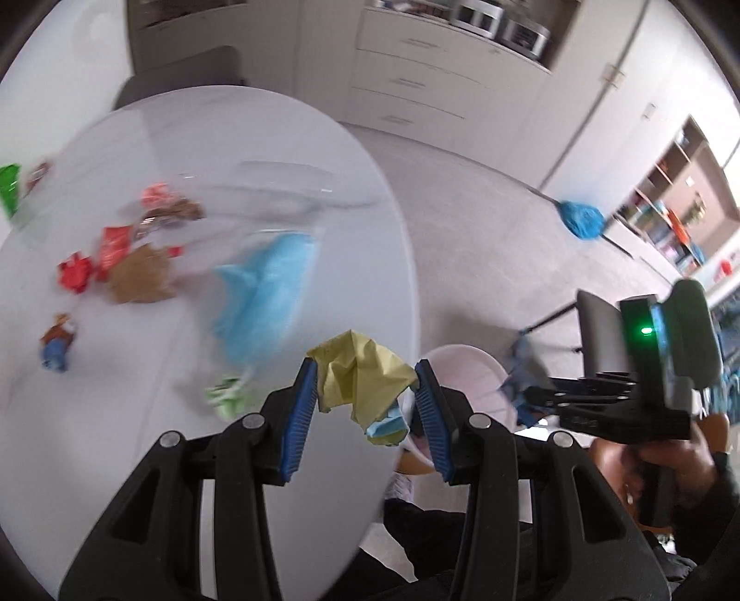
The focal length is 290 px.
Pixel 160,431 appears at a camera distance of 20.0 centimetres.
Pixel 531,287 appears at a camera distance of 137.2 centimetres.
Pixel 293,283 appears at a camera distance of 26.8 centimetres.
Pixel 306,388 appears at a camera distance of 9.8 centimetres.
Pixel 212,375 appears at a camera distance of 23.8 centimetres.
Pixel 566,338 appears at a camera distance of 125.7 centimetres.
